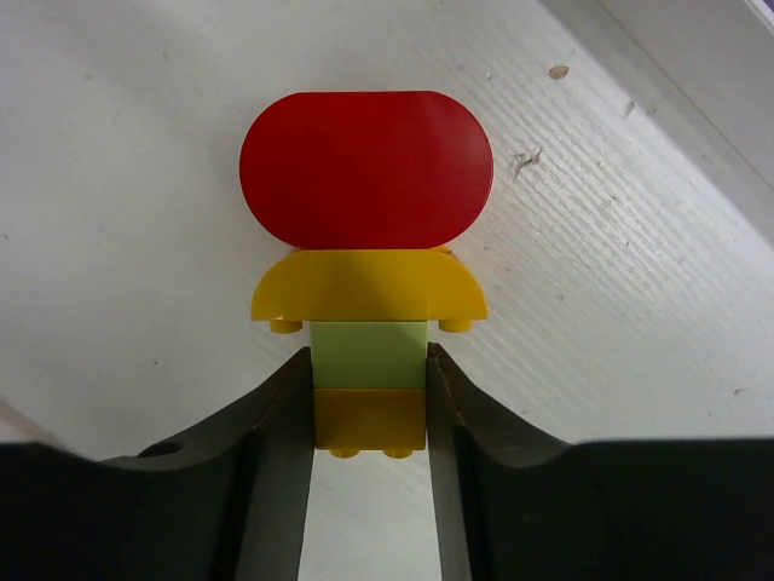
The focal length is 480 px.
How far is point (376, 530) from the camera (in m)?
0.178
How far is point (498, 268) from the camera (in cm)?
15.5
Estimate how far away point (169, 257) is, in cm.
15.5
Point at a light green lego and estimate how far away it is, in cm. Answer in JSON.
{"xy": [380, 354], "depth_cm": 13.0}
